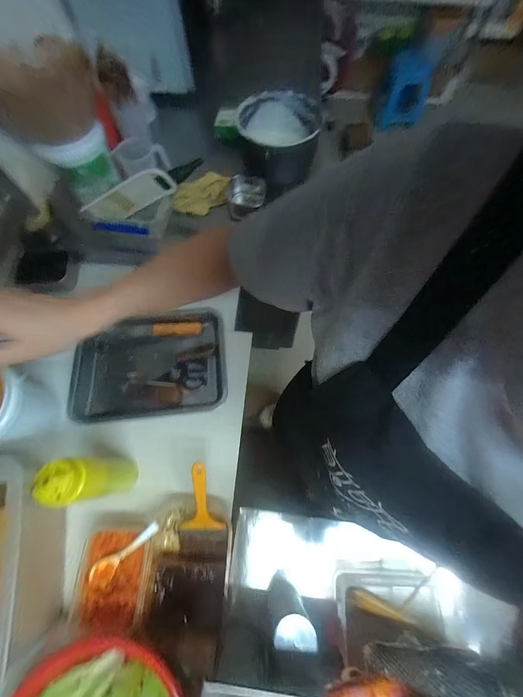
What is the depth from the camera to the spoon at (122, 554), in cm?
50.2
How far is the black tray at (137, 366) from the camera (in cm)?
66.4
